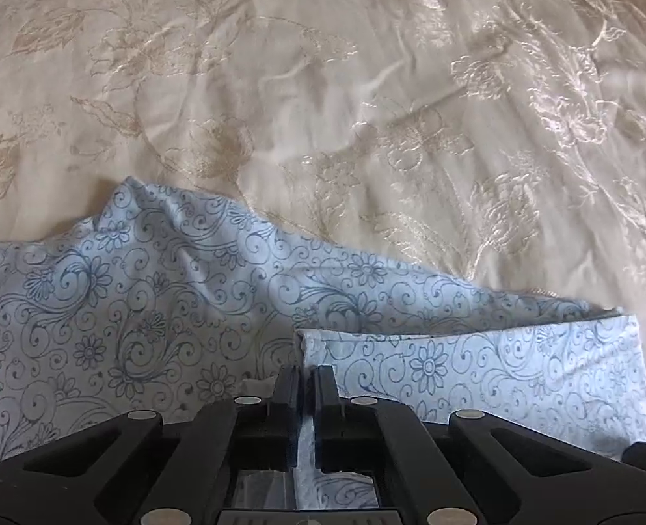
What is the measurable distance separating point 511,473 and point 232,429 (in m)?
0.052

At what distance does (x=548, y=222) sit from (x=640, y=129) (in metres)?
0.217

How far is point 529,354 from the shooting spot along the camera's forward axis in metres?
0.229

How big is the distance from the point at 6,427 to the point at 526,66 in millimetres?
467

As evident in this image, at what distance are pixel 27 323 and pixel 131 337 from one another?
0.054 metres

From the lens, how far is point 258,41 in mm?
323

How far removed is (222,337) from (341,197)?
112mm

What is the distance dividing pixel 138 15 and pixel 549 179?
32.6 cm

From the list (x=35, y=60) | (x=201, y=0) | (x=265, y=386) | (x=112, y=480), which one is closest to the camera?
(x=112, y=480)

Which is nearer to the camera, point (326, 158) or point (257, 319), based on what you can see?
point (257, 319)

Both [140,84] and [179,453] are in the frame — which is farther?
[140,84]

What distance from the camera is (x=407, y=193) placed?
29.7cm

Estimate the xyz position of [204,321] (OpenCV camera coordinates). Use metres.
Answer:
(-0.056, 0.028, 0.223)

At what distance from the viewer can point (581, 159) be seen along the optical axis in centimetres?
35.1

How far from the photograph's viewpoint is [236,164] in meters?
0.272

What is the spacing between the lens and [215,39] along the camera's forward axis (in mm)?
316

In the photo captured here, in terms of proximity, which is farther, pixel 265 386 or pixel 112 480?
pixel 265 386

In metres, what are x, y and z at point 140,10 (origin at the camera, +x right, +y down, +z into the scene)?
(-0.136, -0.192, 0.314)

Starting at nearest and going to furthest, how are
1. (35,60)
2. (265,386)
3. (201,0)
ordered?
(265,386) < (35,60) < (201,0)

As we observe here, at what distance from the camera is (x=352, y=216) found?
0.280 metres

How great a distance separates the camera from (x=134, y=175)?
0.808 ft

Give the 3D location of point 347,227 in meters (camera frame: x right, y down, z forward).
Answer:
(0.014, -0.020, 0.276)

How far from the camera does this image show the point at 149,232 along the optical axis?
0.799 feet
